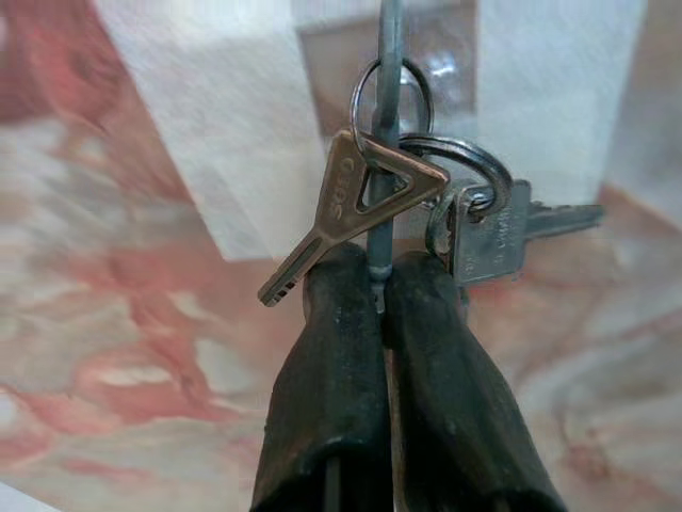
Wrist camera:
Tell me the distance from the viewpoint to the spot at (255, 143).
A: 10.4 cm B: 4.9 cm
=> A
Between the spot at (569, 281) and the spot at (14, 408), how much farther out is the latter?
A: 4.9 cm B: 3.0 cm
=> B
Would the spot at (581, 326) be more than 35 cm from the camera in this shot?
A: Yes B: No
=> B
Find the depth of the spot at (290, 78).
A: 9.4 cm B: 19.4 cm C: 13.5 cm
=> A
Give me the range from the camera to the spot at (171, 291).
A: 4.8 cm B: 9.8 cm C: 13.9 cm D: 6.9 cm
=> C
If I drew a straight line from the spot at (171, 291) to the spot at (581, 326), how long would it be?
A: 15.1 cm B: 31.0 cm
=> A
